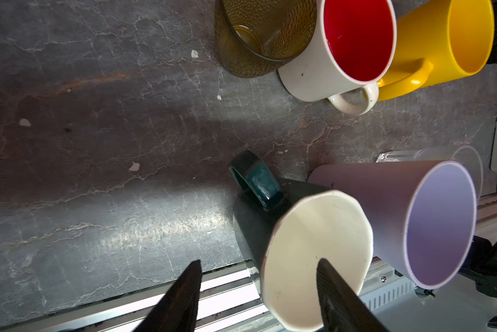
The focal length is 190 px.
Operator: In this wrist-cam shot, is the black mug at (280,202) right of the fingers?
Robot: yep
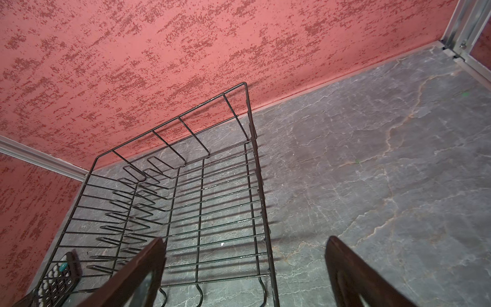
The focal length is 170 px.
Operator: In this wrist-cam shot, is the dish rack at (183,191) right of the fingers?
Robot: nope
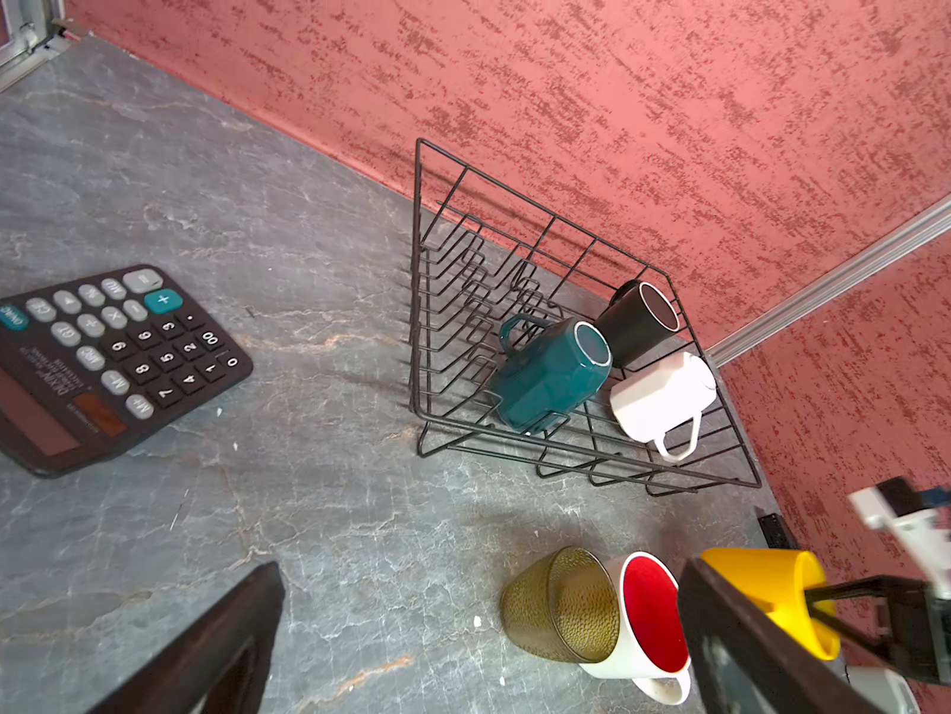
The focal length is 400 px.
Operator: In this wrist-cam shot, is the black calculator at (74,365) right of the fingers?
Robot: nope
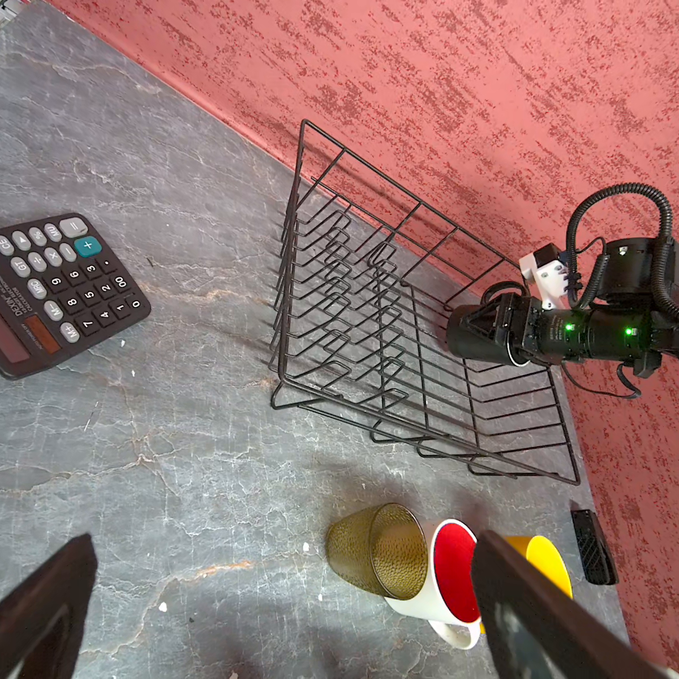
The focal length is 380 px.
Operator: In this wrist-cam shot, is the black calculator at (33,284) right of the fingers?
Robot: nope
